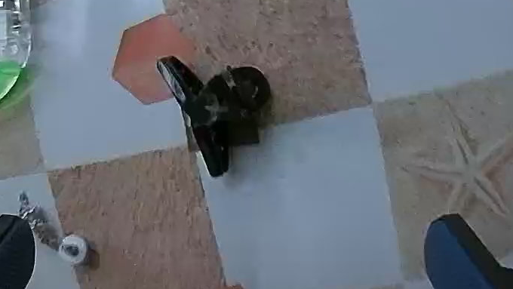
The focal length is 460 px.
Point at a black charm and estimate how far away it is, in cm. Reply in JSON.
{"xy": [221, 109], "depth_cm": 14.6}
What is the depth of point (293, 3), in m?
0.157
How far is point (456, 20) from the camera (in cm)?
14.5
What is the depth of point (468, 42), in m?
0.144
